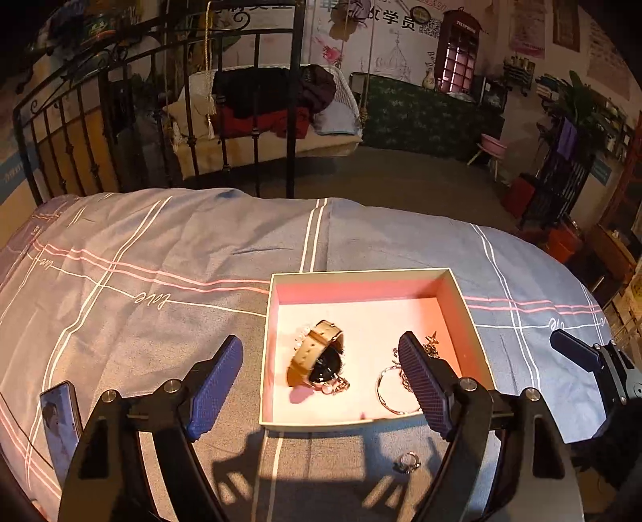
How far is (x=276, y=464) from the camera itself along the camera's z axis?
159 mm

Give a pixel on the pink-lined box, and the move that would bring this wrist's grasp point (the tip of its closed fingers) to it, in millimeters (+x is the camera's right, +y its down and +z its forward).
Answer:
(458,299), offset (148, -4, 104)

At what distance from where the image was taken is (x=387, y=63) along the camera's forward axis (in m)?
1.840

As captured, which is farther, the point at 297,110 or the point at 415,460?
the point at 297,110

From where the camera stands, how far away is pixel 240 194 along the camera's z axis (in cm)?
46.6

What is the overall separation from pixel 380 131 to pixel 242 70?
1.428m

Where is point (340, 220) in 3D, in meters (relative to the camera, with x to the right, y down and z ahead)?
(0.030, -0.078, 0.375)

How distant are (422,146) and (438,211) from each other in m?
1.177

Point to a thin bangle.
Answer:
(387, 391)

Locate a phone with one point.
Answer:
(60, 425)

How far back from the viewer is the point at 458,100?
184.1cm

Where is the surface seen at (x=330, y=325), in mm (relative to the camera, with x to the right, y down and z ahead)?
(7, 45, 198)

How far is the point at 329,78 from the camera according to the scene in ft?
4.354

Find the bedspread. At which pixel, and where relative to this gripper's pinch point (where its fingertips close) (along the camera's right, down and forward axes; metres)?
[168,249], offset (-0.233, -0.068, 0.195)

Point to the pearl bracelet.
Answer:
[303,337]

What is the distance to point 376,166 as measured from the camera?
1869mm

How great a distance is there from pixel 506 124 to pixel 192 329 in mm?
3553

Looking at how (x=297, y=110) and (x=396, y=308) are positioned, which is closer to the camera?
(x=396, y=308)

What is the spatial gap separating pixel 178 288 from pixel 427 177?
81.07 inches

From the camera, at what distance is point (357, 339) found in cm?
25.1

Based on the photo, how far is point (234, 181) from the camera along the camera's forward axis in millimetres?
1332

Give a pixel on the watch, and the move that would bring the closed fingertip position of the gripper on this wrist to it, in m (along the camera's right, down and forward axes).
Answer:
(319, 359), offset (-0.001, 0.042, 0.073)

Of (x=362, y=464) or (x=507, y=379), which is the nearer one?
(x=362, y=464)
